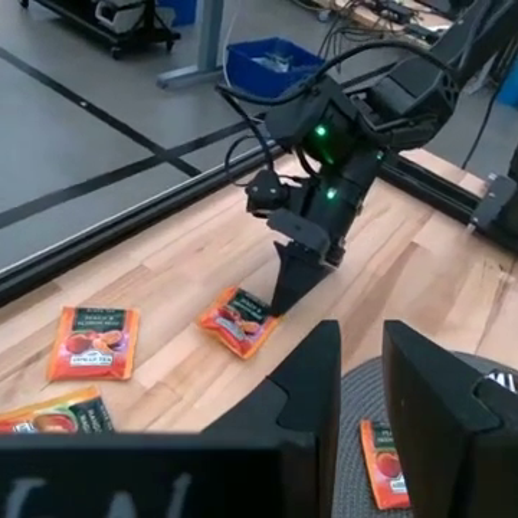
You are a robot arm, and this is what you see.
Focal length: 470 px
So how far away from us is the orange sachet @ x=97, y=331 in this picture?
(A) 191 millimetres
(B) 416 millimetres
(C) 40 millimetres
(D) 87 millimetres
(B) 416 millimetres
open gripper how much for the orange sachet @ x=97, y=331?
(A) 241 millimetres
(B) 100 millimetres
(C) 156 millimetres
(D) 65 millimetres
(D) 65 millimetres
